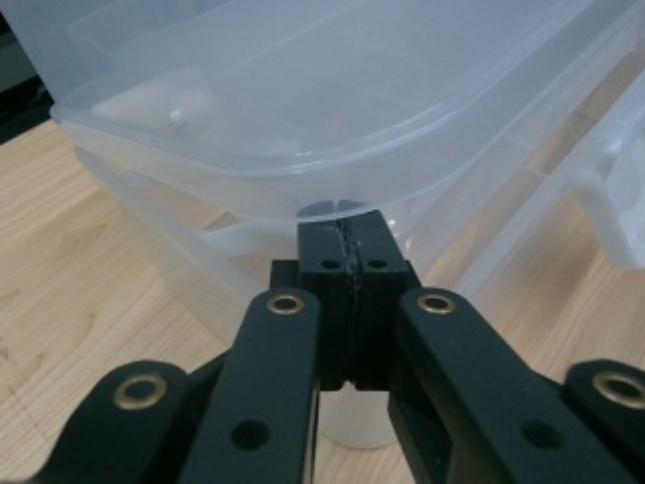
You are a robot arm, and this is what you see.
The depth of the latch seen at (633, 190) is 0.191 meters.
From the latch seen at (633, 190) to the spot at (454, 317) it is 0.164 meters.
The depth at the spot at (605, 119) is 0.174 meters.
The segment joining the spot at (410, 295) and the spot at (537, 243) has a length of 0.212 meters.
From the camera's viewpoint, the farther of the spot at (537, 243) and the spot at (454, 317) is the spot at (537, 243).
